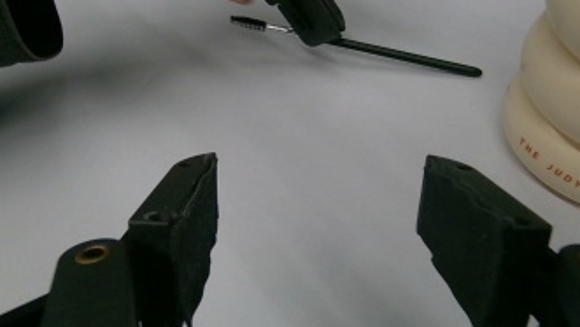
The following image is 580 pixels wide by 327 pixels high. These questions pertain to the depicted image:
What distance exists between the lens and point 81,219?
222 millimetres

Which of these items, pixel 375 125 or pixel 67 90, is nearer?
pixel 375 125

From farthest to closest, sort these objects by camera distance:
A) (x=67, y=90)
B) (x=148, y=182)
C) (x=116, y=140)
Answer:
(x=67, y=90), (x=116, y=140), (x=148, y=182)

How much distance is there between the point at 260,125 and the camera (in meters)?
0.241

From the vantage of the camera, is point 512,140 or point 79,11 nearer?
point 512,140

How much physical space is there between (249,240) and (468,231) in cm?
13.0

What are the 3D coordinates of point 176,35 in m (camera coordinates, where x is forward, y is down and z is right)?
(0.321, -0.110, -0.098)

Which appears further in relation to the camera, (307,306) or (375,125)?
(375,125)

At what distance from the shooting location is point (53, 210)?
0.752 ft

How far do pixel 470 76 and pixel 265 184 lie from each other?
14.2 cm

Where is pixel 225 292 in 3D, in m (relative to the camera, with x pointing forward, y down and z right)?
(0.180, 0.061, -0.031)

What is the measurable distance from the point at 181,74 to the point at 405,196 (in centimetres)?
19.0

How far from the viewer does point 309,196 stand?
20.3 cm

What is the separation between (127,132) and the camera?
0.853 ft

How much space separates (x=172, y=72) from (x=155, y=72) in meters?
0.016

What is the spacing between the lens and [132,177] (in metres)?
0.234

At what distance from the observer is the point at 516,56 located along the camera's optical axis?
0.237m

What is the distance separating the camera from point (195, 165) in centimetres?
9.2

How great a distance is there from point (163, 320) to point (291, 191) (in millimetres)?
138

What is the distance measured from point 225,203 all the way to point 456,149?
12.8 centimetres

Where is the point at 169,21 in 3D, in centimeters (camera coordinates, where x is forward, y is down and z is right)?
(33.7, -12.8, -10.9)

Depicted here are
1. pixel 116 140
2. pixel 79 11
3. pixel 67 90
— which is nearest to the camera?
pixel 116 140

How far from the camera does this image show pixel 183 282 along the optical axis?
7.3cm
